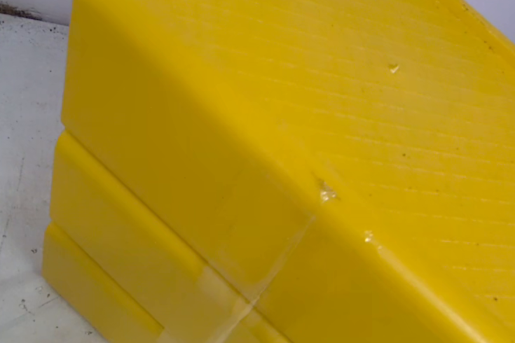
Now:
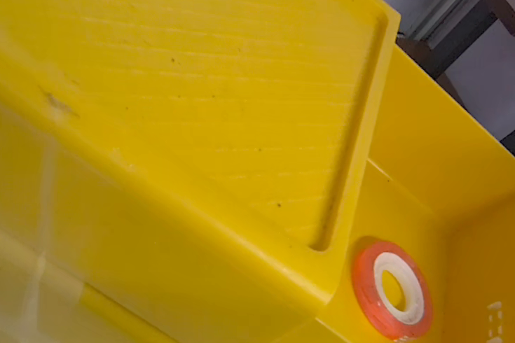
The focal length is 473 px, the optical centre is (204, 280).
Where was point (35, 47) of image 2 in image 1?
[303, 136]
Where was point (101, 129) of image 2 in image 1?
[356, 213]
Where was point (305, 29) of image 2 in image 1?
out of view
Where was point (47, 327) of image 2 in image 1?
out of view
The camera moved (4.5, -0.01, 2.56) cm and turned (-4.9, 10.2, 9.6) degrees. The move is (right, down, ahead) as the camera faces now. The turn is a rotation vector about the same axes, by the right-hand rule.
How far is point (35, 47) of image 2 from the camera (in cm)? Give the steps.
In image 1: (303, 136)
Lens distortion: small, but non-square pixels can throw off triangulation
Estimated depth ~ 13.7 cm
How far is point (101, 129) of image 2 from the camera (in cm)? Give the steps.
In image 1: (356, 213)
Lens distortion: small, but non-square pixels can throw off triangulation
Estimated depth ~ 13.0 cm
